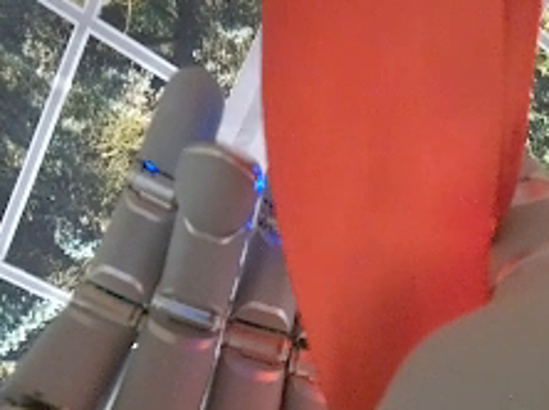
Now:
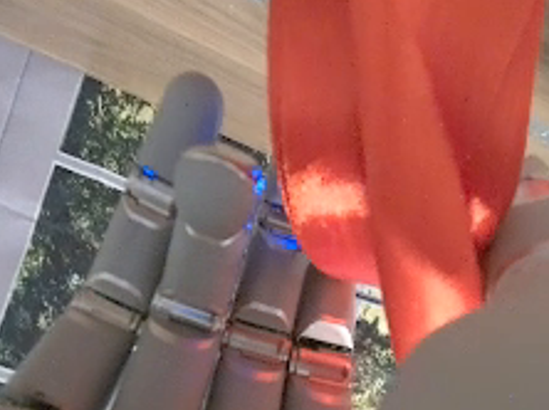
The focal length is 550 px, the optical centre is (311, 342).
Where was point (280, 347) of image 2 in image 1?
moved
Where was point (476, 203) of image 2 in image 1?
moved
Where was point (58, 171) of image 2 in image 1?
out of view
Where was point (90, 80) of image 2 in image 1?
out of view
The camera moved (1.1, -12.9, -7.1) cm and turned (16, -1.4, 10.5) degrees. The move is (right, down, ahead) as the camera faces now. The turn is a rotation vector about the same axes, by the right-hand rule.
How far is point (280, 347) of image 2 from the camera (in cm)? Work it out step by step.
Match in image 1: it moved, so can't triangulate
Estimated depth ≈ 11.9 cm
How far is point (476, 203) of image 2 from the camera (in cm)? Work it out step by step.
Match in image 1: it moved, so can't triangulate
Estimated depth ≈ 8.7 cm
